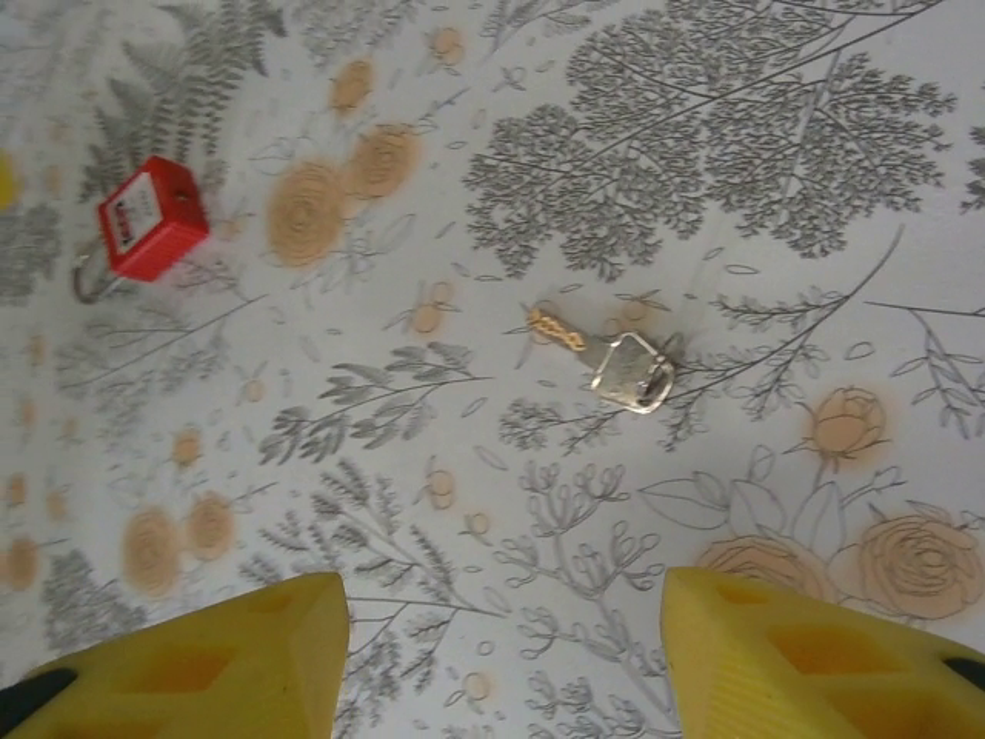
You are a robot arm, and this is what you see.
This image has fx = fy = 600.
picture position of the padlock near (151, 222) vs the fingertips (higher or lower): Higher
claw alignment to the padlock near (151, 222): Left: 15.4 cm / up: 1.9 cm
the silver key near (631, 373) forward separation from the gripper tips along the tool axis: 10.1 cm
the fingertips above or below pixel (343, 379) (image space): Below
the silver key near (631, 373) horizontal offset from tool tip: Right: 4.2 cm
